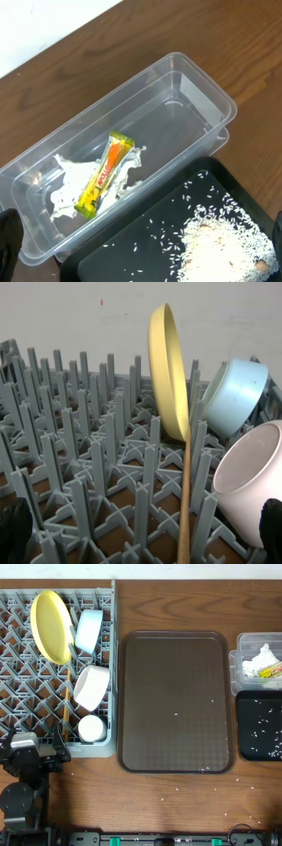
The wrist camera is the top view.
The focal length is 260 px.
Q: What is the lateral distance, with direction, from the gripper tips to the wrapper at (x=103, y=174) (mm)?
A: left by 64 mm
